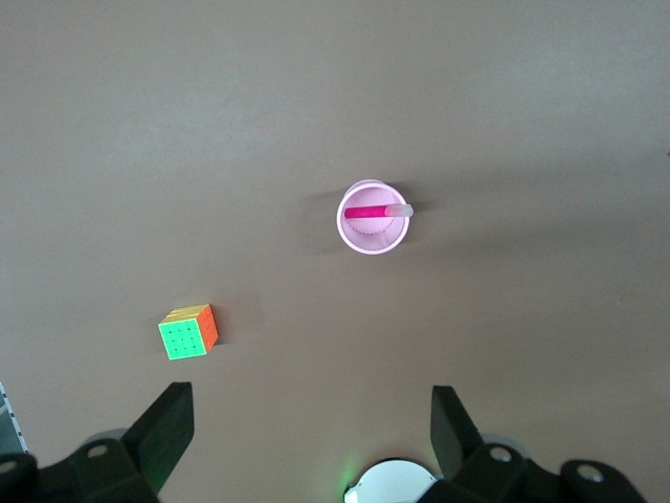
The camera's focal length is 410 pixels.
Input: is the pink cup more right than the gripper fingers
Output: yes
Input: Tell me which way, left or right, the TCP should go for the pink marker.
Output: right
Input: Along the gripper's pointing direction, would the pink cup lie beyond a 80 centimeters advance?
Output: no
Input: In the robot's wrist image, does the tool tip move up or down to aim at the pink marker?
Output: up
Input: Is the pink marker beyond where the jaws end up after a 20 centimeters advance along their pointing direction?
Output: yes
Input: In the camera on the hand, the pink cup is how much up or down from the gripper center line, in centimeters? Digits only. Count up as positive.
Output: +5.3
